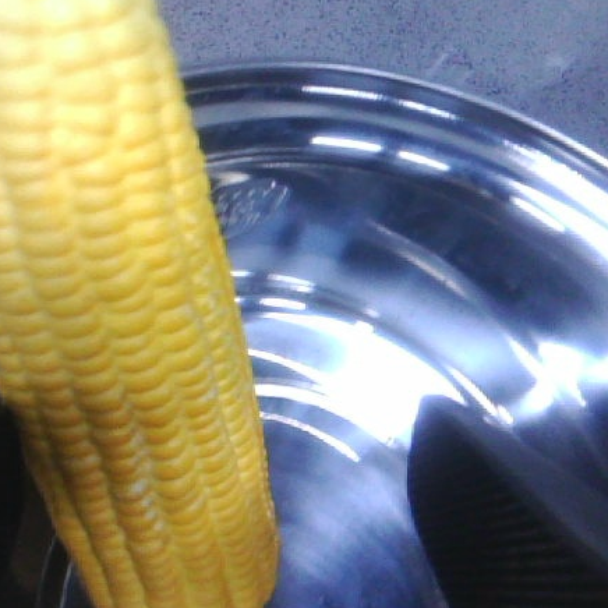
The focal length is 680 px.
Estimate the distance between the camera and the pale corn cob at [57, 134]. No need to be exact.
approximately 9 cm
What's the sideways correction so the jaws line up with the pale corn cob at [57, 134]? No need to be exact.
left 2 cm
